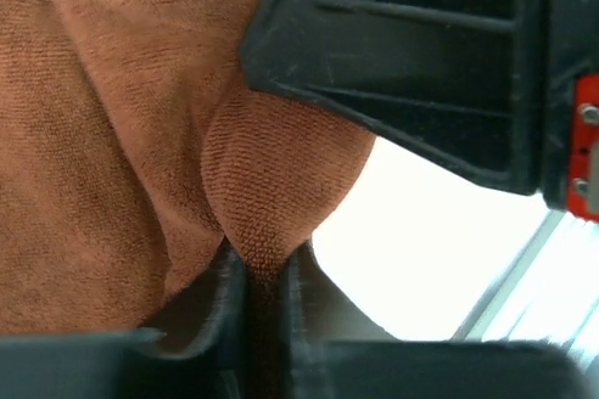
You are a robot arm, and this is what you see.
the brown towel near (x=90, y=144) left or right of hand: left
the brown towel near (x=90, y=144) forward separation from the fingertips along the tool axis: 1 centimeter
